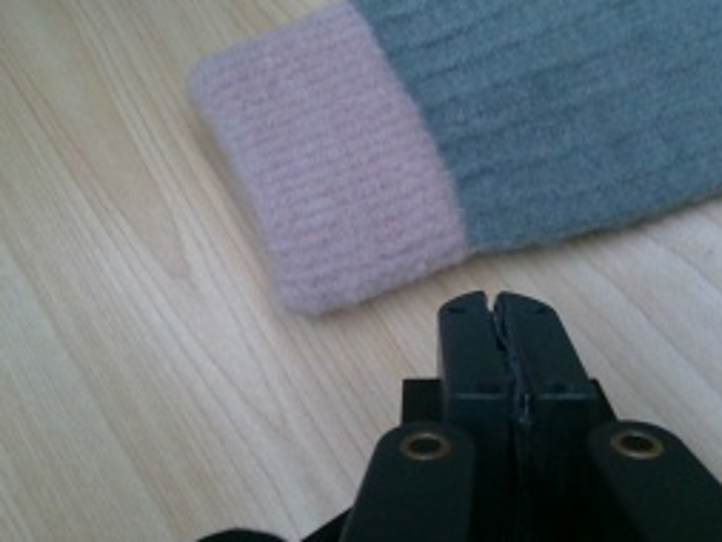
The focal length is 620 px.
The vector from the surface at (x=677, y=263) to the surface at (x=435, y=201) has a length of 6.7 cm.
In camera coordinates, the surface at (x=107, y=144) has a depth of 19.6 cm.
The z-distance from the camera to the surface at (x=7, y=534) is 17.2 cm.
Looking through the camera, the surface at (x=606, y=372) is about 15.3 cm away.
